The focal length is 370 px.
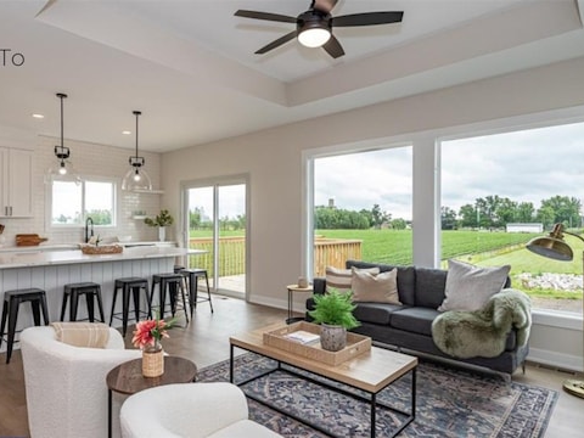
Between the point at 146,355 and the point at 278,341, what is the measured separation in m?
1.13

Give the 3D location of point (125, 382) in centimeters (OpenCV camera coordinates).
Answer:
(-81, 79, 173)

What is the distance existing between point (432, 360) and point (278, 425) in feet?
6.18

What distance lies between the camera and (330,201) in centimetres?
549

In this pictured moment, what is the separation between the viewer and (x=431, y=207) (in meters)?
4.54

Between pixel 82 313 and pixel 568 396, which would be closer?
pixel 568 396

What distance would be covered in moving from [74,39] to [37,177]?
12.8 ft

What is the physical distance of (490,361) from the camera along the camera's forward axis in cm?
324

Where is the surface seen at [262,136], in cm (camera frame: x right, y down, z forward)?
(-51, -135, 608)

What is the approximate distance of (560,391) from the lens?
125 inches

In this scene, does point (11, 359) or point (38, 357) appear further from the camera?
point (11, 359)

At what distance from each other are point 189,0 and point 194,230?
491 centimetres

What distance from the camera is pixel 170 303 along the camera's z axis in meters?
5.11

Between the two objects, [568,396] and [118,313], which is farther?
[118,313]

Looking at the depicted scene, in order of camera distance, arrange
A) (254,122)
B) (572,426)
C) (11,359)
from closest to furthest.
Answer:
(572,426) < (11,359) < (254,122)

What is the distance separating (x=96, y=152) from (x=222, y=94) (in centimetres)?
383

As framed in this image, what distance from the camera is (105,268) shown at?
448 cm

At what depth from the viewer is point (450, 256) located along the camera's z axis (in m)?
4.51

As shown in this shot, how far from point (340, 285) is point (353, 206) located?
140 centimetres

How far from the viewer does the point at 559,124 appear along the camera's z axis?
3.84m

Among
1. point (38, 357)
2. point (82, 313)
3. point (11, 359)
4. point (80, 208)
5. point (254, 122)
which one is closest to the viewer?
point (38, 357)

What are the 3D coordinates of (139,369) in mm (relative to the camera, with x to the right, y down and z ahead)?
(-797, 782, 1866)

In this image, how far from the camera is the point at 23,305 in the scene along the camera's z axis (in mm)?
3762
